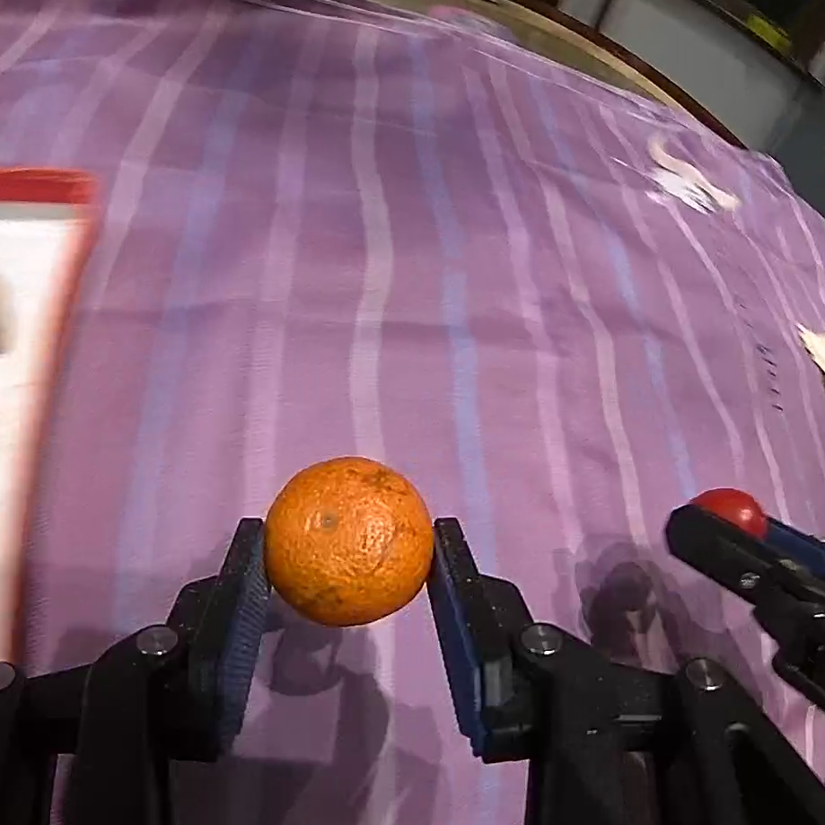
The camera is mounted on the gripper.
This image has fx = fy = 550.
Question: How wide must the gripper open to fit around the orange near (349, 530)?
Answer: 3 centimeters.

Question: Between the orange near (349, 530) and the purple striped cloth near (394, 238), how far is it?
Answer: 20 centimeters.

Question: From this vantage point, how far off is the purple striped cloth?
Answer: 28 centimeters.

